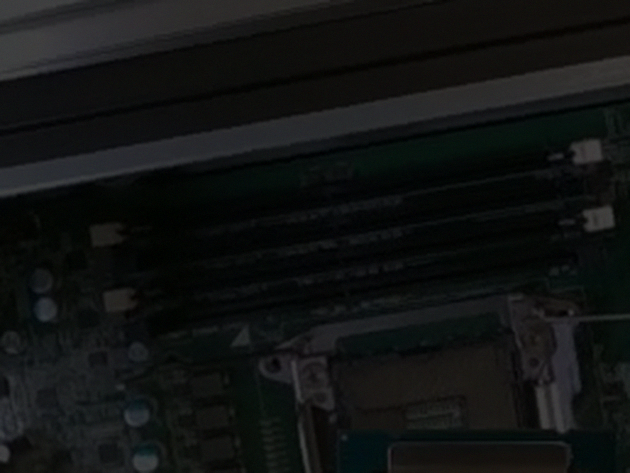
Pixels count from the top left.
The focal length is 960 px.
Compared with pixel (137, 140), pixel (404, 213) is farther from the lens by 14.4 cm.
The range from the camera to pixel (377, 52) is 15.4 cm.
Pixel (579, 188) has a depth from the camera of 28.7 cm.
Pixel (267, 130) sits 15.7 cm from the camera.
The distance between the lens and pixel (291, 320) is 31.1 cm.
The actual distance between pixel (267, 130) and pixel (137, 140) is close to 2.1 cm.
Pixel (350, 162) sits 30.8 cm from the camera.
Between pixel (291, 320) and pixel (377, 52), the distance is 16.8 cm.
